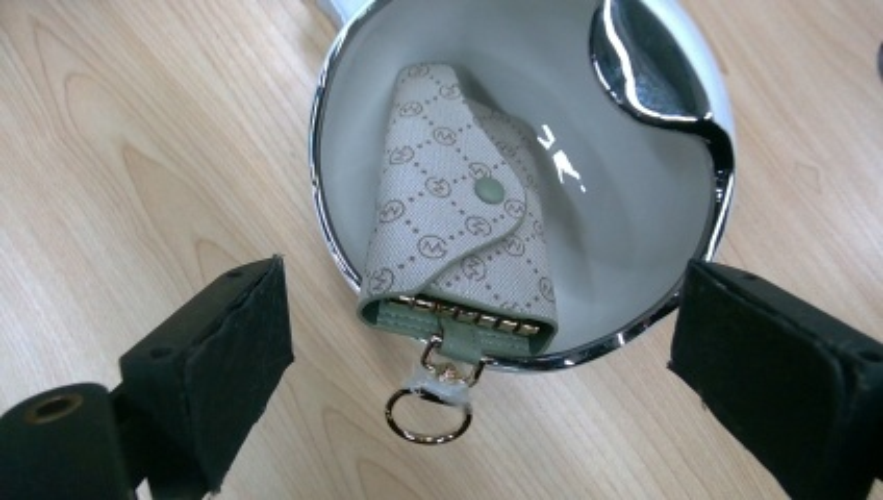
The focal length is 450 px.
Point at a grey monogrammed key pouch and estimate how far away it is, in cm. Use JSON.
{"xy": [459, 276], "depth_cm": 13.2}
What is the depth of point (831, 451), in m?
0.06
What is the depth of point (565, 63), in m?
0.16
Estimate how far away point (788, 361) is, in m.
0.07
